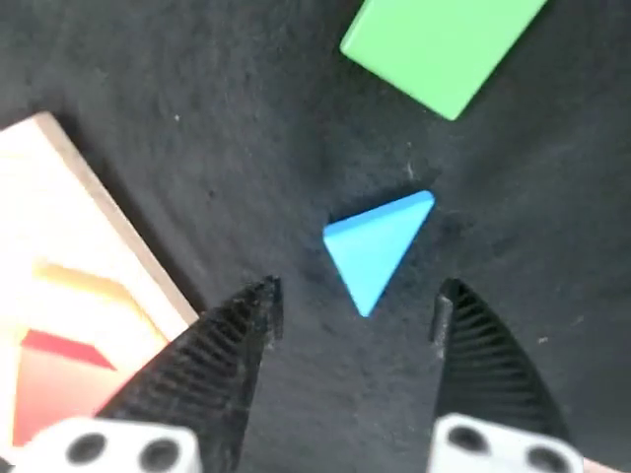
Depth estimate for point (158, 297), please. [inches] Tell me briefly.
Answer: Point (158, 297) has a depth from the camera of 6.0in.
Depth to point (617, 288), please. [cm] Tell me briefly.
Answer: In this image, the depth of point (617, 288) is roughly 15.5cm.
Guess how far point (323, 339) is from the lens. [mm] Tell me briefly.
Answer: In this image, the depth of point (323, 339) is roughly 171mm.
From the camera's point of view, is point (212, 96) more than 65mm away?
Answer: Yes
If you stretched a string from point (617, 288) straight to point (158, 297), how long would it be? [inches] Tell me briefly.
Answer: As the crow flies, point (617, 288) to point (158, 297) is 6.2in.
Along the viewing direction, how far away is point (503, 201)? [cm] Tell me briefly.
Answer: In this image, the depth of point (503, 201) is roughly 13.8cm.
